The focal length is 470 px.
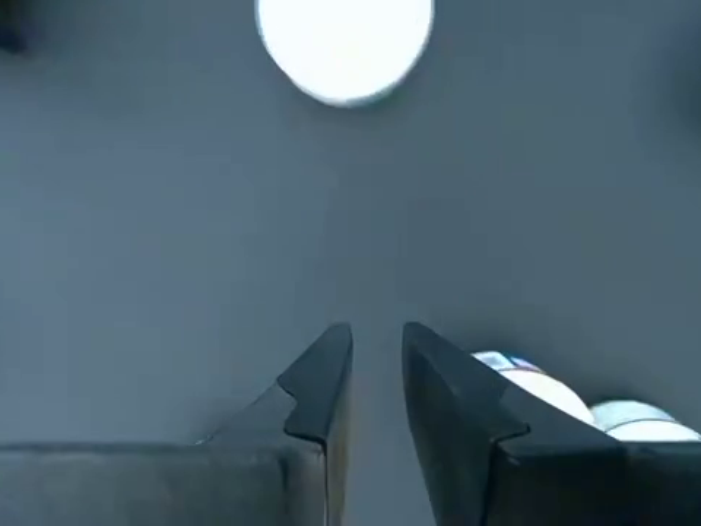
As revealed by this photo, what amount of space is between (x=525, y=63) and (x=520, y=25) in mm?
21

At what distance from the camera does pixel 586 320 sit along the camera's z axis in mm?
292

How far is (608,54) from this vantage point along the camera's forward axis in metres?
0.272

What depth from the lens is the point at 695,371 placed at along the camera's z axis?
11.65 inches

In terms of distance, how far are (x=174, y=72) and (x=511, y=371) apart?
254 mm

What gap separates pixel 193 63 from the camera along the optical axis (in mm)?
272

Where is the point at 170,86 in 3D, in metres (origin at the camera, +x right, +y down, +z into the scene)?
(-0.107, -0.104, 0.274)

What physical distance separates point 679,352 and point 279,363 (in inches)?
9.64

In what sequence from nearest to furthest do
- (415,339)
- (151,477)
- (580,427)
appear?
(151,477) < (580,427) < (415,339)

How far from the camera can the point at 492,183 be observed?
28.1cm

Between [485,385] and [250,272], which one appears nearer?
[485,385]

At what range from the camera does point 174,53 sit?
27.1cm

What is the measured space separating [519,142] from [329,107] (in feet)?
0.366

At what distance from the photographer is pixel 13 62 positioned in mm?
271

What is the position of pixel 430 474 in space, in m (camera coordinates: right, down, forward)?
(0.014, 0.037, 0.082)

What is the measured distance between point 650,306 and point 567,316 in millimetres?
49

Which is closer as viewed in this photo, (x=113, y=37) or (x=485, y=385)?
(x=485, y=385)

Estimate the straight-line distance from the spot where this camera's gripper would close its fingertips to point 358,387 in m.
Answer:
0.197

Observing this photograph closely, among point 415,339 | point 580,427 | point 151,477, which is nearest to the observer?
point 151,477

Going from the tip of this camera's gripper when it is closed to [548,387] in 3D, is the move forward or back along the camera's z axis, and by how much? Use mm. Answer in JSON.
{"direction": "forward", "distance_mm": 138}

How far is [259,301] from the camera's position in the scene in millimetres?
291

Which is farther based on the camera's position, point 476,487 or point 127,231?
point 127,231

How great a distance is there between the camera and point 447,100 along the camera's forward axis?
0.275 metres

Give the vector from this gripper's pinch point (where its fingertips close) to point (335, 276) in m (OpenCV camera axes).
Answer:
(-0.015, -0.012, 0.179)

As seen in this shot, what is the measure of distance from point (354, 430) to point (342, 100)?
19.9 centimetres

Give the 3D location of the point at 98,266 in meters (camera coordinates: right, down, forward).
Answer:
(-0.158, 0.002, 0.288)

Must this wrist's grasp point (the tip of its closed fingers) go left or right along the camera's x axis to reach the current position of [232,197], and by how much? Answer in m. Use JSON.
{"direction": "left", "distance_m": 0.076}
